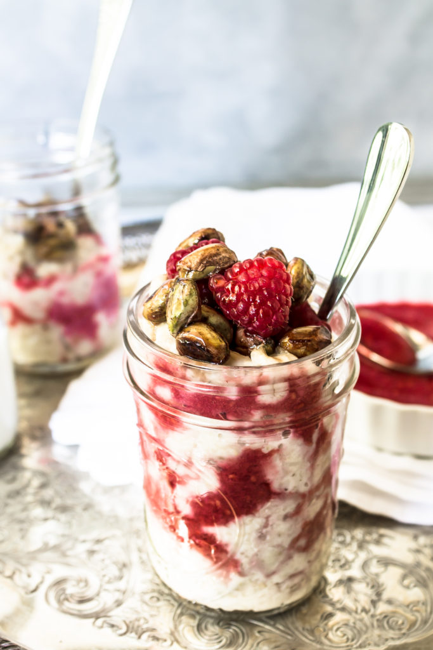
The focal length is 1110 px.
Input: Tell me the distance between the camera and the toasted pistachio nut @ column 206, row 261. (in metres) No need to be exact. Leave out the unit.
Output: 0.33
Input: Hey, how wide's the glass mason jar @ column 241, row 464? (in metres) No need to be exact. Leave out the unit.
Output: 0.06
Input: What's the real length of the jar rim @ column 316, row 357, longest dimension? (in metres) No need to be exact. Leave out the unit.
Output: 0.07
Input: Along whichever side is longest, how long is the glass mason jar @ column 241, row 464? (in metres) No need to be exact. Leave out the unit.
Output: 0.10
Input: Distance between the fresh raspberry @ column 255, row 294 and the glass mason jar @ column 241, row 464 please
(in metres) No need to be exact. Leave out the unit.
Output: 0.05
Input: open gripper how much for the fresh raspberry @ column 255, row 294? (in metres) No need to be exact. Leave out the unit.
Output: 0.02
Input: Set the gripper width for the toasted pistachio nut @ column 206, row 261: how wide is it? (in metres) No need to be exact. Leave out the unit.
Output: 0.01
